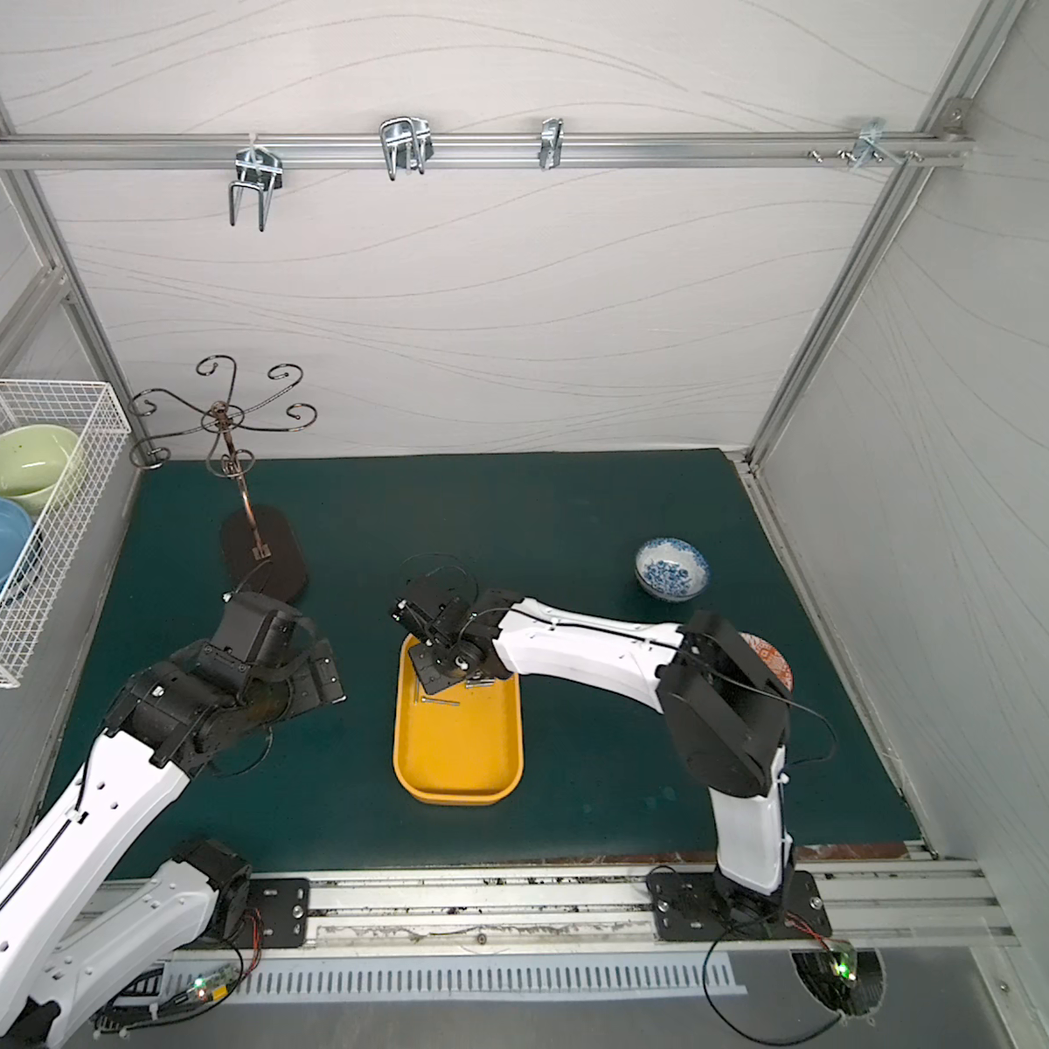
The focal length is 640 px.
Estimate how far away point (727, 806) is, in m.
0.568
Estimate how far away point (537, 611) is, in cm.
63.1
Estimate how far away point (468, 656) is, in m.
0.653
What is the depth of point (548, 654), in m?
0.592
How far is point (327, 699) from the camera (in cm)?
67.2
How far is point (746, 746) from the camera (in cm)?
50.1
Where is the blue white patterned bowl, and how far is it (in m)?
(673, 570), 1.059 m
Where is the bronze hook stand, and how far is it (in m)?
(264, 554), 1.072 m
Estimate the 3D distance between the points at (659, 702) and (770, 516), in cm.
87.2
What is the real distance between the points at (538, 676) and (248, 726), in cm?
27.6
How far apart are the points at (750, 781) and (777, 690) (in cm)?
8.3
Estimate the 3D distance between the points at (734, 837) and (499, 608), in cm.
30.4
